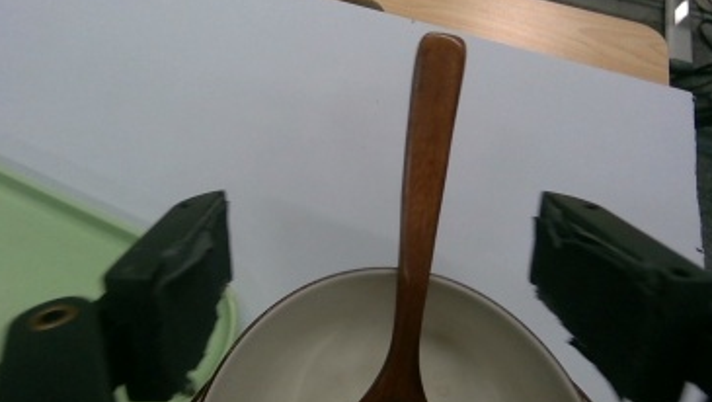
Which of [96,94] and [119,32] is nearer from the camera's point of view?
[96,94]

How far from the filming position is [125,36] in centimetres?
29.9

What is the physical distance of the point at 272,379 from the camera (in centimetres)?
14.7

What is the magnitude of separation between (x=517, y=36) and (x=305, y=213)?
246 millimetres

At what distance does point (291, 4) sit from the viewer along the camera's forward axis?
1.063 ft

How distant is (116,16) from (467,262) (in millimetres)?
305

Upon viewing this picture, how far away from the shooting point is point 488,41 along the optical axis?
1.023 ft

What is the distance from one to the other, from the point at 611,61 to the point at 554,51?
0.149 feet

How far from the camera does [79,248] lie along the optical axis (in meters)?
0.213

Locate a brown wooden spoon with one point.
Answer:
(424, 201)

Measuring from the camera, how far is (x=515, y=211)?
24.2cm

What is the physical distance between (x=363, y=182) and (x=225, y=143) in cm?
8.8

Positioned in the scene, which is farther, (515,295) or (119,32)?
(119,32)

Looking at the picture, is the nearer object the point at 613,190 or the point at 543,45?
the point at 613,190

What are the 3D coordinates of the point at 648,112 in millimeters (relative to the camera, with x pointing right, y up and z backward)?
(195, 59, -285)

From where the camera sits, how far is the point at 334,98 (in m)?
0.278

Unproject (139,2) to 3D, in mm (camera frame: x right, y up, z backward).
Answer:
(-167, 153, -317)

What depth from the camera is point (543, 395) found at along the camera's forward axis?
0.442ft
